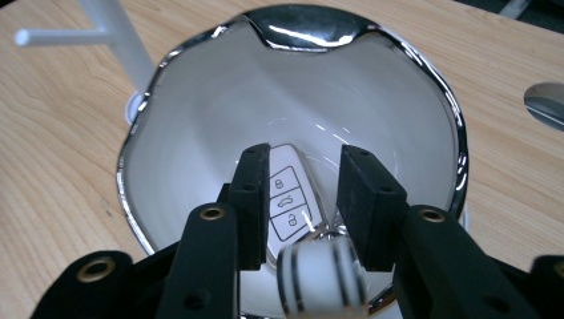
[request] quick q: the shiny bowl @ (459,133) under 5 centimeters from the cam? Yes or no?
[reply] No.
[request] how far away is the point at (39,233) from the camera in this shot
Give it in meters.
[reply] I'd say 0.198 meters.
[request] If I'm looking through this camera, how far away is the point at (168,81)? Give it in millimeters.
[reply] 126 millimeters or so.
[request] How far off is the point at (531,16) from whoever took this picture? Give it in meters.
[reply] The camera is 1.204 meters from the point at (531,16).
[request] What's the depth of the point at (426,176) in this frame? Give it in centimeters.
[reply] Close to 10.9 centimeters.
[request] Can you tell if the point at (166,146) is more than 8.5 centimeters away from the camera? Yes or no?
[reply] Yes.
